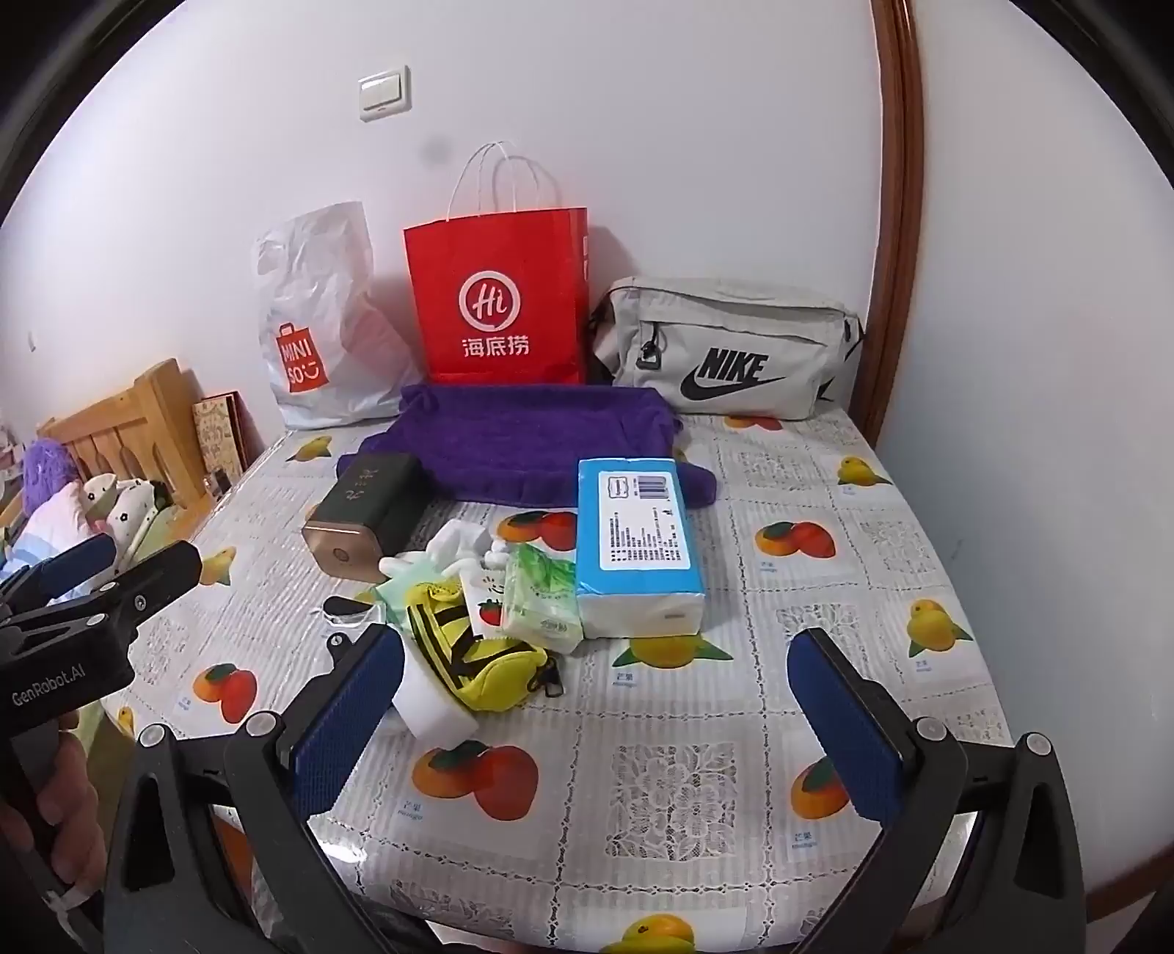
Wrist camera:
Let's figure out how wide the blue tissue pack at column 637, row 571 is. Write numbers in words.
Nine centimetres
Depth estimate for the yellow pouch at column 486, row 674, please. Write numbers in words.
Twenty-six centimetres
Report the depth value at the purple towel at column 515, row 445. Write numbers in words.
Fifty-four centimetres
